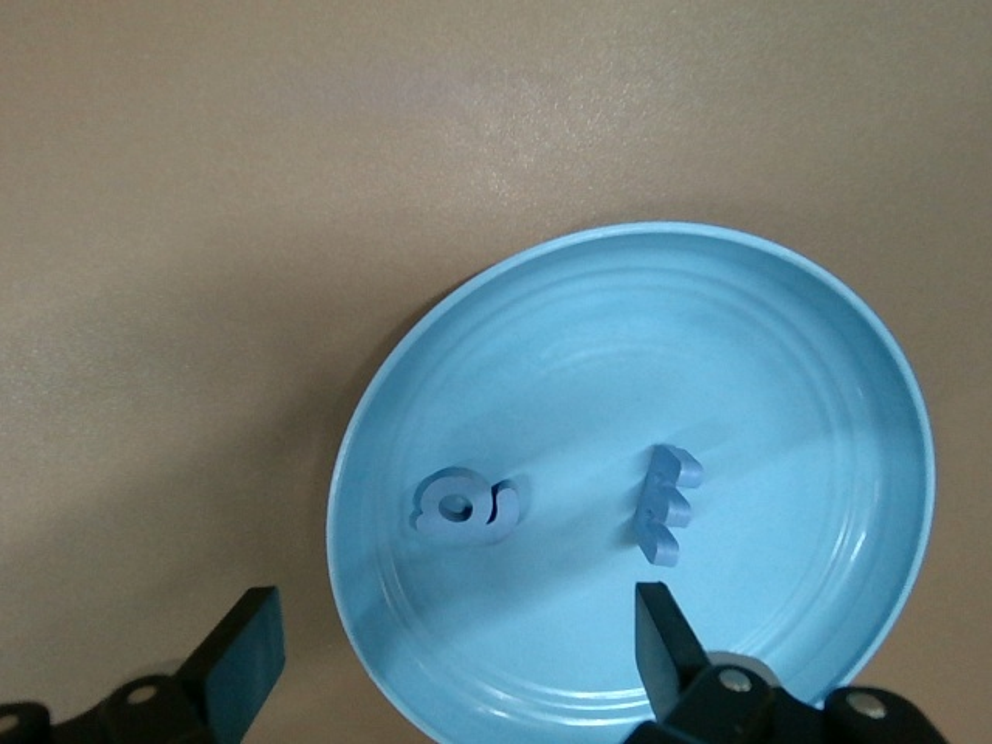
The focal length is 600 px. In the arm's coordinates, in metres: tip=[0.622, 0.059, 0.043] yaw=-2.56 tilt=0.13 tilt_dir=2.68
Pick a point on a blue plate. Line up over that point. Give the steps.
Blue plate: pixel (806, 355)
Going straight down, the gripper lands at: (458, 526)
Gap right in the picture ~ 0.116 m
Gap up in the picture ~ 0.055 m
Picture right, in the arm's axes = (cos(yaw), sin(yaw)) = (cos(-2.56), sin(-2.56)) = (-0.836, -0.549)
Picture up, in the arm's axes = (-sin(yaw), cos(yaw)) = (0.549, -0.836)
Move = gap right * picture right + gap up * picture up = 0.116 * (-0.836, -0.549) + 0.055 * (0.549, -0.836) = (-0.067, -0.110) m
Goal = tip + move = (0.622, 0.059) + (-0.067, -0.110) = (0.555, -0.051) m
Distance to move = sqrt((-0.067)**2 + (-0.110)**2) = 0.129 m
Lined up before the move (within 0.02 m)? 0.129 >= 0.02, so no
